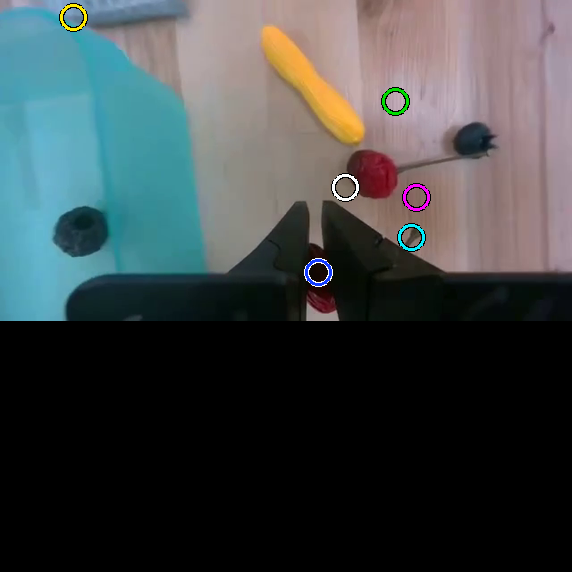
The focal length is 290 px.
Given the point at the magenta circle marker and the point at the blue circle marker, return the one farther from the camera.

the point at the magenta circle marker

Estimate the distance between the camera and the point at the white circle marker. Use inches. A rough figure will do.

5 in

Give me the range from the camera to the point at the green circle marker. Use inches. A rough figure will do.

5 in

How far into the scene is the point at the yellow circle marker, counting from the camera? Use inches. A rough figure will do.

5 in

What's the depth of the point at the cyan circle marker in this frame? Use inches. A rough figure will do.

5 in

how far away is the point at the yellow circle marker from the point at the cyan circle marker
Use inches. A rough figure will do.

8 in

